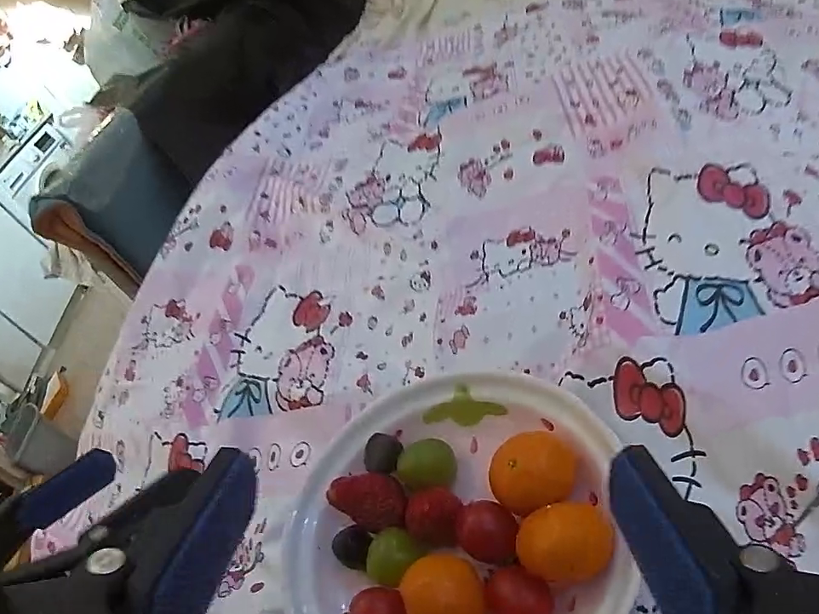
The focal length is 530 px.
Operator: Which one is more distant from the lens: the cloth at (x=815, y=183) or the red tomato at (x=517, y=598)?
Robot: The cloth sits farther back.
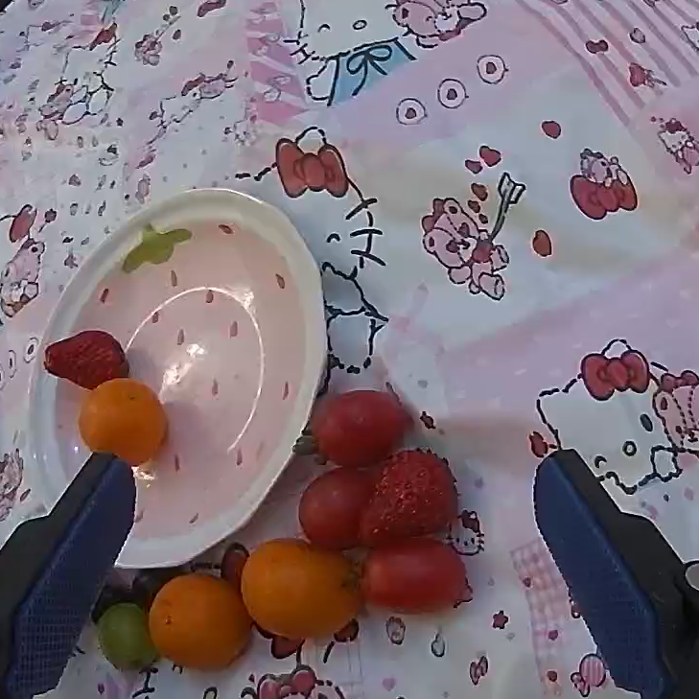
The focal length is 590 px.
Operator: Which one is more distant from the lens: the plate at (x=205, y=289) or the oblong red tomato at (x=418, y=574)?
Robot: The plate sits farther back.
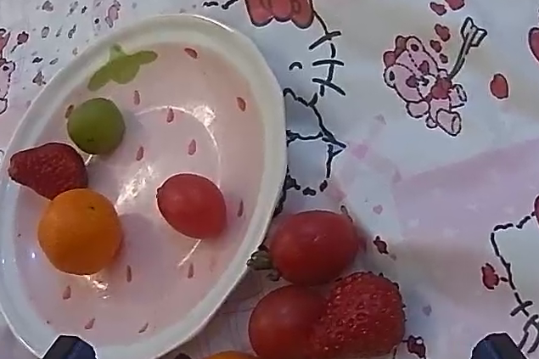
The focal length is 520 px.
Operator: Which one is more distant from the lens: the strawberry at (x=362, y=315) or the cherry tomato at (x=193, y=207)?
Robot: The cherry tomato sits farther back.
